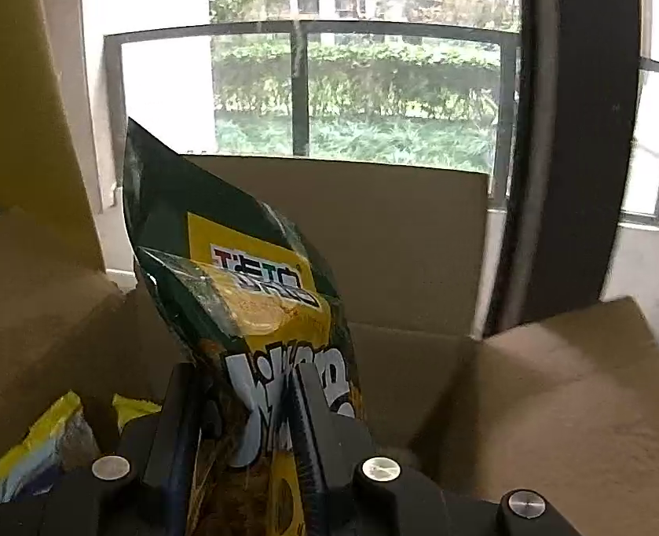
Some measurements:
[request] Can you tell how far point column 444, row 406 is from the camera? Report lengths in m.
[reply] 0.341 m
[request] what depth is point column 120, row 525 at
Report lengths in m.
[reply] 0.064 m
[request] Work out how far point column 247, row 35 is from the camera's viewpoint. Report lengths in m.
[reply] 1.553 m
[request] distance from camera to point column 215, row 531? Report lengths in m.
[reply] 0.098 m
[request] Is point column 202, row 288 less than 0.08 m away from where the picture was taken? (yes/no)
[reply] no
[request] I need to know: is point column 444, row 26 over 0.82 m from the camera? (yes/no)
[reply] yes
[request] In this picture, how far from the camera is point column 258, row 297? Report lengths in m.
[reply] 0.117 m
